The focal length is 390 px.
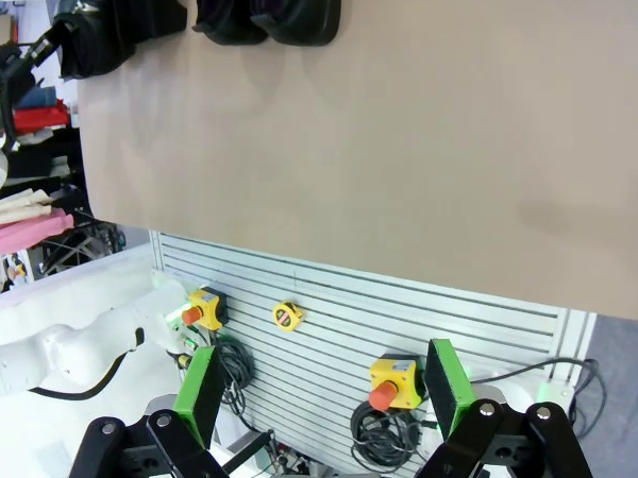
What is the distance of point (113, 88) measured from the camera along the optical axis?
717mm

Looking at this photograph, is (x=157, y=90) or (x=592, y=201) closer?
(x=592, y=201)

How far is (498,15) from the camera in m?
0.303

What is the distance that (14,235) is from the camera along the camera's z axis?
1.372m

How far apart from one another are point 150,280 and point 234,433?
124.3 centimetres

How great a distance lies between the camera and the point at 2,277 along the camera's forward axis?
9.803ft

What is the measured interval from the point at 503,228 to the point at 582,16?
0.233 metres

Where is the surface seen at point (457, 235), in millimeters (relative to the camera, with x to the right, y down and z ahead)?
(149, -4, 397)

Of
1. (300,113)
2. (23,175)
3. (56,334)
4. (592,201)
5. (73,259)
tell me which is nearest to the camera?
(592,201)

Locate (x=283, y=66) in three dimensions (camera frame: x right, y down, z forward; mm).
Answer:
(-46, -223, 462)

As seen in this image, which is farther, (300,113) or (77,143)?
(77,143)

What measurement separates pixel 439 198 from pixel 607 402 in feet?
4.400

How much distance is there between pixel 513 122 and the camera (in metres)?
0.330

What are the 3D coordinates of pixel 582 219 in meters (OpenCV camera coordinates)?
(0.255, -0.020, 0.314)

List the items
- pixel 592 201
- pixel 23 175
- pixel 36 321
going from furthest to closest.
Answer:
1. pixel 36 321
2. pixel 23 175
3. pixel 592 201

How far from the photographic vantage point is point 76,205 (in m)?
2.707

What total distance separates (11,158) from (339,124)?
64.52 inches

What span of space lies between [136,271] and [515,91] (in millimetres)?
2048

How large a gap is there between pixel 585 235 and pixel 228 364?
843mm

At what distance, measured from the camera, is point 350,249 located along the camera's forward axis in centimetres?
48.3

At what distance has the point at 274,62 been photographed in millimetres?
468

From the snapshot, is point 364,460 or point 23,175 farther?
point 23,175

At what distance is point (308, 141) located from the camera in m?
0.473
